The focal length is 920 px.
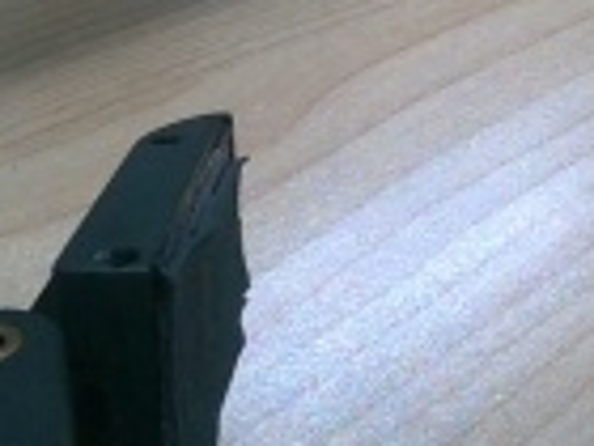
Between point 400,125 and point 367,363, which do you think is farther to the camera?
point 400,125

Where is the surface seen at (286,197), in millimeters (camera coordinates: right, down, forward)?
(-1, -4, 158)

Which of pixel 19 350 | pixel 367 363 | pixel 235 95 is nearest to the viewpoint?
pixel 19 350

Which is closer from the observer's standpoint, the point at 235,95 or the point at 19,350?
the point at 19,350

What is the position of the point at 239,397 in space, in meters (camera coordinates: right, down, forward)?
(-0.008, 0.026, 0.140)

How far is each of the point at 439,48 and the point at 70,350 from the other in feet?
0.39

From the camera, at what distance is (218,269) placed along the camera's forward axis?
0.316 feet

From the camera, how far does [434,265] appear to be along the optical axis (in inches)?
6.08

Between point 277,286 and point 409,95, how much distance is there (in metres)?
0.05

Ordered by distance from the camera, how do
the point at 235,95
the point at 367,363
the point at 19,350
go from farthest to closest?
the point at 235,95, the point at 367,363, the point at 19,350

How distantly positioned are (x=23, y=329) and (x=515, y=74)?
0.410 feet

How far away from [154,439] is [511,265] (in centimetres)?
8.9

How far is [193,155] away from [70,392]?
0.03 m

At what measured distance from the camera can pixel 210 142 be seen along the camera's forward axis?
0.10 metres

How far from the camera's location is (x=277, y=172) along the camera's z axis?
16.0 cm

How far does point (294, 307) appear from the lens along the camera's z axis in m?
0.15

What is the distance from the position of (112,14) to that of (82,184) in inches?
1.45

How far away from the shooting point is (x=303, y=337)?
14.6cm

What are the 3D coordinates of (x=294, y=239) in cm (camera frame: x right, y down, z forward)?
(0.0, 0.3, 15.4)

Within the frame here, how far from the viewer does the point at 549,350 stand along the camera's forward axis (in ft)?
0.49

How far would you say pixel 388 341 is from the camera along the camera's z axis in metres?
0.15

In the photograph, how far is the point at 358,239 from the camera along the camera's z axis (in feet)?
0.51

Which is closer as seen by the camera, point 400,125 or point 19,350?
point 19,350
